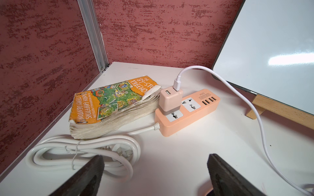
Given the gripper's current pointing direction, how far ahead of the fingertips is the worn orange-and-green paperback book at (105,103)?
0.148 metres.
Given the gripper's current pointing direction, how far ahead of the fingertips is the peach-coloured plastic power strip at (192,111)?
0.131 metres.
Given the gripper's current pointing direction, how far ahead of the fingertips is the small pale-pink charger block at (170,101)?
0.113 metres.
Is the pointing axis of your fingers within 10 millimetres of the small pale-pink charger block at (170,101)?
No.
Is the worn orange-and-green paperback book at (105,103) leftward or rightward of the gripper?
Left.
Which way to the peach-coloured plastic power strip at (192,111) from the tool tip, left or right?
Right.
